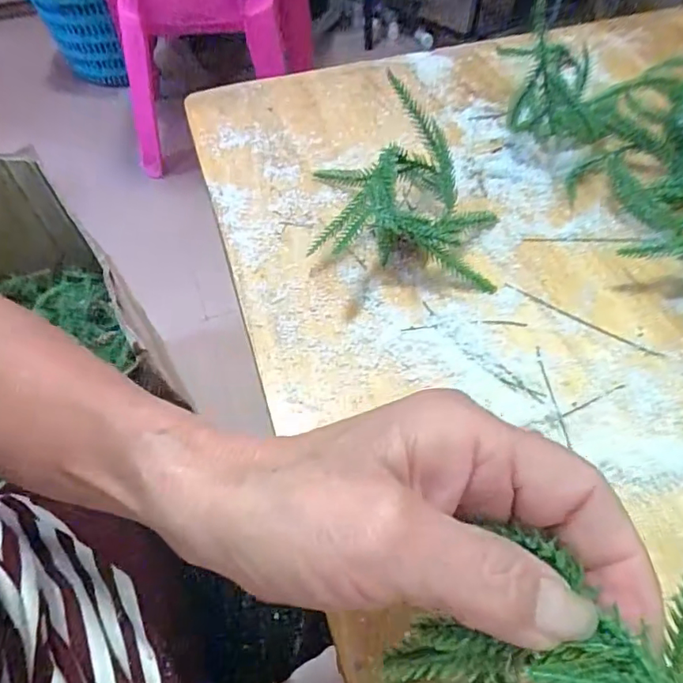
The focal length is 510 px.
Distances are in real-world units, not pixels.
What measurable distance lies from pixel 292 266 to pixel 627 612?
0.832 feet

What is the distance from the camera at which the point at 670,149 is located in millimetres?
364

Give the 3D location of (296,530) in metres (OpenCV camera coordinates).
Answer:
(-0.011, 0.045, 0.124)

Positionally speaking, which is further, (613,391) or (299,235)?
(299,235)

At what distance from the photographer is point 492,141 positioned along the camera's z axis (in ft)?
1.308

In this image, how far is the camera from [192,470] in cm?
15.0

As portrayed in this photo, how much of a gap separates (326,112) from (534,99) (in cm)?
16.2

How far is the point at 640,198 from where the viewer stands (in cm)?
35.1

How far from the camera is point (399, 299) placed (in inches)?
12.28

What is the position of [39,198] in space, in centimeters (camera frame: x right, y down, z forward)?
(-47.3, -22.3, 80.3)

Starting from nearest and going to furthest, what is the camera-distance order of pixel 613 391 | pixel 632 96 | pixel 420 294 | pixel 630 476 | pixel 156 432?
1. pixel 156 432
2. pixel 630 476
3. pixel 613 391
4. pixel 420 294
5. pixel 632 96

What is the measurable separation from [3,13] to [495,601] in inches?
109.08

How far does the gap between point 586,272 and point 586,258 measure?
1.3cm

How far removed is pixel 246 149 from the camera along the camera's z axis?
396 mm

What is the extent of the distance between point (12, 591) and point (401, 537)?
213 mm

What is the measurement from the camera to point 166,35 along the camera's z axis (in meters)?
1.600

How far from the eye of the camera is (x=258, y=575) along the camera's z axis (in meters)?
0.128

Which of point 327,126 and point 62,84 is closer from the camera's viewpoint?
point 327,126

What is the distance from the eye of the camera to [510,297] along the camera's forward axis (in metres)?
0.310

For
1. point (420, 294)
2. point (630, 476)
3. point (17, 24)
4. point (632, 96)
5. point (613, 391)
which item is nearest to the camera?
point (630, 476)

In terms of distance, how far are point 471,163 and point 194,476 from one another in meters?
0.325

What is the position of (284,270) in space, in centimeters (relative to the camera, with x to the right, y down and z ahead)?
(-3.6, -4.5, 32.9)

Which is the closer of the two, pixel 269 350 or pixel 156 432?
pixel 156 432
